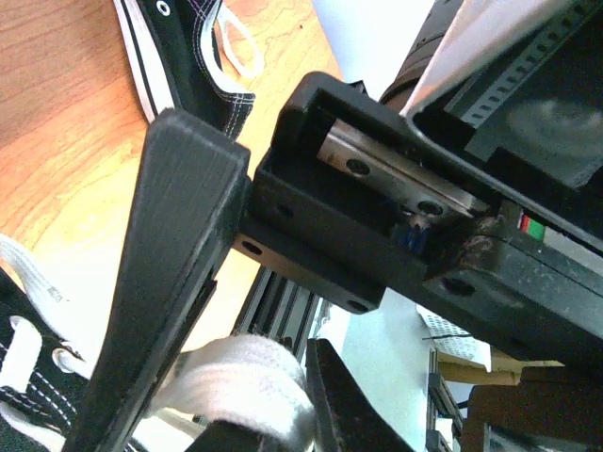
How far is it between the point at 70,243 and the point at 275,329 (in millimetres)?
186

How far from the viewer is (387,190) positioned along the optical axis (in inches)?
3.53

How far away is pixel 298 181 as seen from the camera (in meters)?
0.09

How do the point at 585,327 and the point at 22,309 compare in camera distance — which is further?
the point at 22,309

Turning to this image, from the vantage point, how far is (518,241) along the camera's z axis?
0.08 metres

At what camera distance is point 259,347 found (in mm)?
75

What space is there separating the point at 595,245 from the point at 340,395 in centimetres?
6.6

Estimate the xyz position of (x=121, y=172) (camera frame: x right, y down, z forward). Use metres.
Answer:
(-0.106, -0.033, 0.219)

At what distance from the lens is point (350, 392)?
6.7cm

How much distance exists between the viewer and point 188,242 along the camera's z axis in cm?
6.6

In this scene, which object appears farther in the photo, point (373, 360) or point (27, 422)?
point (373, 360)

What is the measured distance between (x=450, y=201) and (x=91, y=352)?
0.12 m

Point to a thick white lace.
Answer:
(247, 381)

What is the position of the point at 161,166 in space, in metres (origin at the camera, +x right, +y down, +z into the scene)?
(-0.024, -0.011, 0.064)

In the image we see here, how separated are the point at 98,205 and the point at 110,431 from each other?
167mm

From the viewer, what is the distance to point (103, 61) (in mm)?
220

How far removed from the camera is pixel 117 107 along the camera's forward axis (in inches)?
8.79

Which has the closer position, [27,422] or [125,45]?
[27,422]
